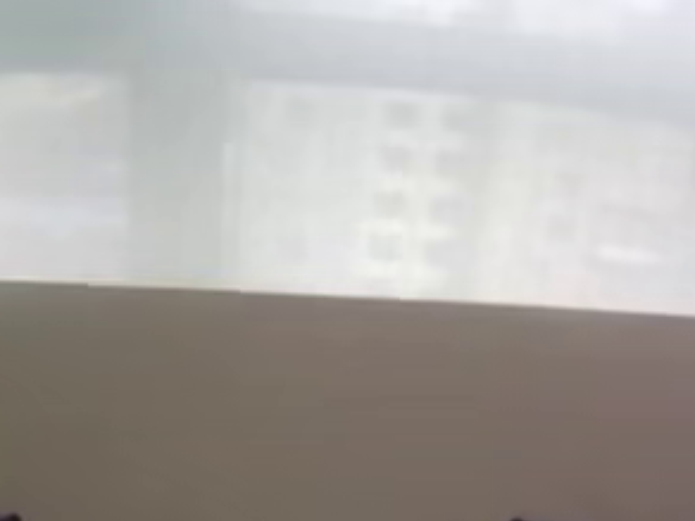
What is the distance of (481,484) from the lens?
1.283 ft

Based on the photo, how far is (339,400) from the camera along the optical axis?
0.46m

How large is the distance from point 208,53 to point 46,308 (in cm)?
25.2

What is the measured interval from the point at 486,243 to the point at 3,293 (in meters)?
0.41

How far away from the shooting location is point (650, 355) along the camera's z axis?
55.0 centimetres

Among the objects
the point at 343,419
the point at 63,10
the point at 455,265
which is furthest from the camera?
the point at 455,265

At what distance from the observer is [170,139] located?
677 millimetres

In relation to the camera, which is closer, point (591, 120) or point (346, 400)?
point (346, 400)

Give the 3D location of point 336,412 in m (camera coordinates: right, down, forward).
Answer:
(-0.005, 0.083, 0.443)

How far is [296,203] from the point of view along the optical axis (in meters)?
0.71

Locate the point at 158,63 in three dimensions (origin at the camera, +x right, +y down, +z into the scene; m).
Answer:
(-0.153, -0.165, 0.652)

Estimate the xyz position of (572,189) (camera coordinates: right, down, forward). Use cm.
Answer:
(20.2, -6.6, 71.6)

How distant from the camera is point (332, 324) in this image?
1.810 feet

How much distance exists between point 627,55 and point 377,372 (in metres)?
0.38

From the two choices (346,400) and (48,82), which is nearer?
(346,400)

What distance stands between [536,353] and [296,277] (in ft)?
0.86

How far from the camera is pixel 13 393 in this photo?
1.398ft

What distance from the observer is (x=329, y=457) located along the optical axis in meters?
0.40

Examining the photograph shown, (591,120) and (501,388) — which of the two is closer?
(501,388)

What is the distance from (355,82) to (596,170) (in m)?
0.23

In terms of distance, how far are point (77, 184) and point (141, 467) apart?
1.227 ft

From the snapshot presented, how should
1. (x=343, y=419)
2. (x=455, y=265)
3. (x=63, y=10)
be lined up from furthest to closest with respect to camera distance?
(x=455, y=265) > (x=63, y=10) > (x=343, y=419)

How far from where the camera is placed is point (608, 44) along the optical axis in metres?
0.67
